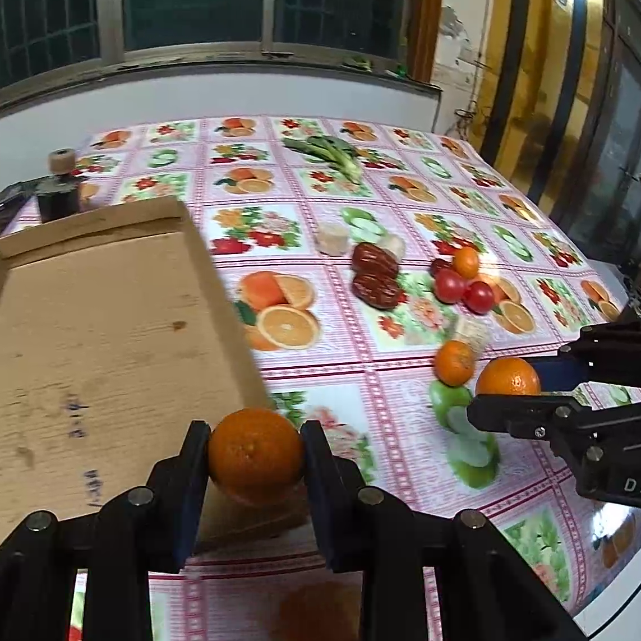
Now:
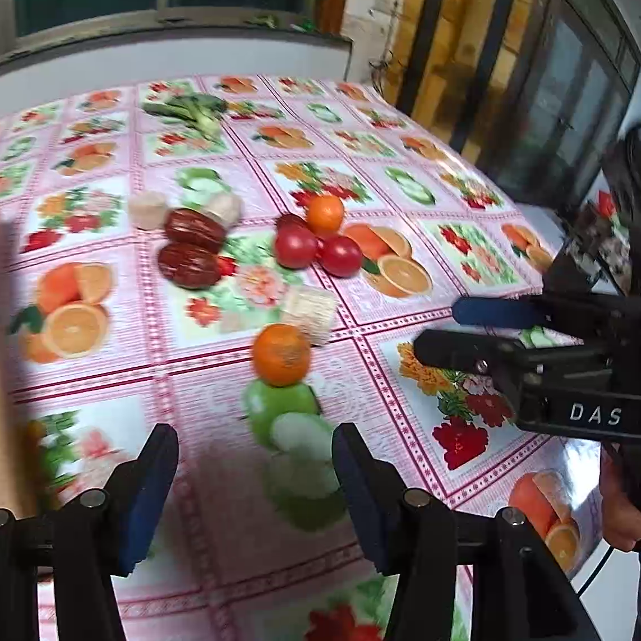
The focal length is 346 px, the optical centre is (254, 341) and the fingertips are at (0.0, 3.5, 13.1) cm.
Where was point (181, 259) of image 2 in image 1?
[377, 284]
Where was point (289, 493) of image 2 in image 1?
[462, 462]
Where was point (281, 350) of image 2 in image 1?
[461, 359]
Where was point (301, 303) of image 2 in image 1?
[469, 327]
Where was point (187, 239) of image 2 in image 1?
[372, 268]
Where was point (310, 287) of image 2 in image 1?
[466, 317]
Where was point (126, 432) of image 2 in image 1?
[348, 410]
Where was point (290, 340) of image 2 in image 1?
[466, 352]
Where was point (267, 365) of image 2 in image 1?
[449, 369]
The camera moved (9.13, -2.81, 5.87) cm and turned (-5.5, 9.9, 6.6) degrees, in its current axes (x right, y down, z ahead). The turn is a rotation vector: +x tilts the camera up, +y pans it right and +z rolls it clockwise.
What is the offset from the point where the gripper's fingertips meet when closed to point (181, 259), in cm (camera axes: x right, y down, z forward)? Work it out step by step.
Match in image 1: (377, 284)
Lens distortion: too large to triangulate
Estimated depth ≈ 21.1 cm
Right of the camera ≈ -4.6 cm
Down from the camera ≈ -5.2 cm
Offset = (right, down, depth) - fingertips = (-4.6, -5.2, 21.1) - (0.0, 3.5, 13.1) = (-4.6, -8.7, 8.0) cm
Would the fingertips close on that exact spot? no
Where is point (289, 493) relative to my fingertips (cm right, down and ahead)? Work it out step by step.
Match in image 1: (462, 462)
Lens distortion: too large to triangulate
Estimated depth ≈ 15.5 cm
Right of the camera ≈ 1.7 cm
Down from the camera ≈ 7.3 cm
Offset = (right, down, depth) - fingertips = (1.7, 7.3, 15.5) - (0.0, 3.5, 13.1) = (1.7, 3.8, 2.4) cm
Would the fingertips close on that exact spot? no
